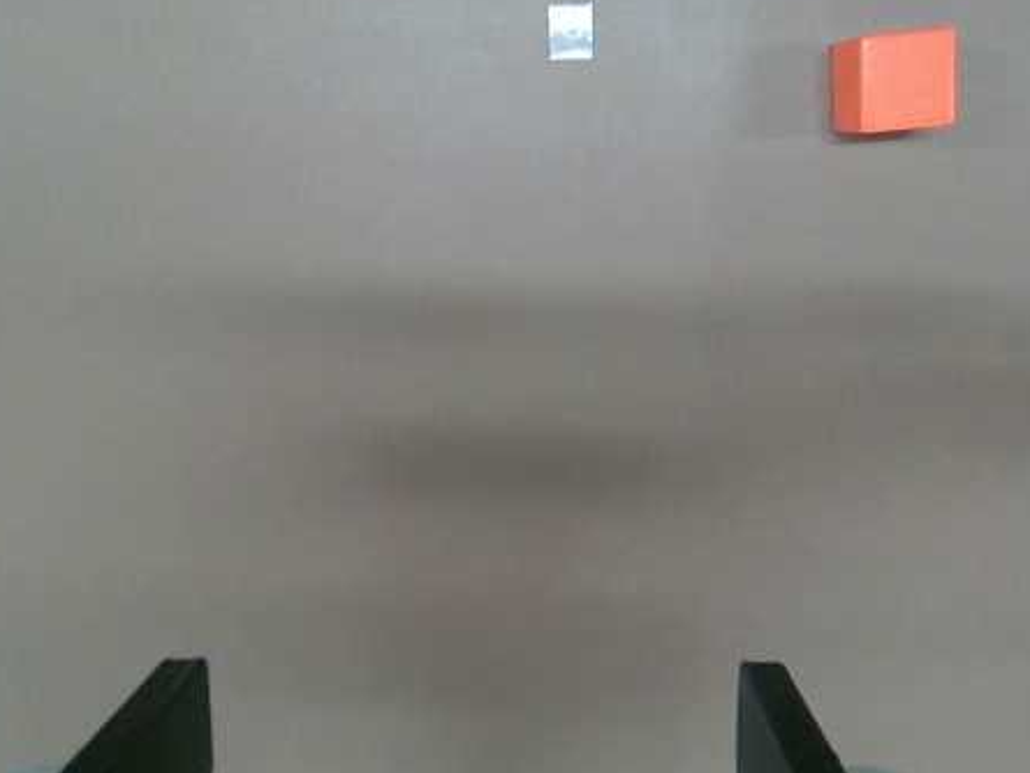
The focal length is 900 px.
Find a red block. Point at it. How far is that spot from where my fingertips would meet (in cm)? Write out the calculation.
Where the fingertips would meet: at (476, 682), depth ≈ 16.4 cm
Red block: at (892, 77), depth ≈ 45.9 cm
Forward = object depth - fingertip depth = 45.9 - 16.4 = 29.5 cm
Right of the fingertips ≈ 19.5 cm
Down from the fingertips ≈ -19.9 cm
Total distance = sqrt(forward^2 + right^2 + down^2) = sqrt(29.5^2 + 19.5^2 + (-19.9)^2) = 40.6 cm
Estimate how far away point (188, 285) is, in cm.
53.5
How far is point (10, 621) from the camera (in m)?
0.59
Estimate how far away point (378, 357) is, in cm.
54.6
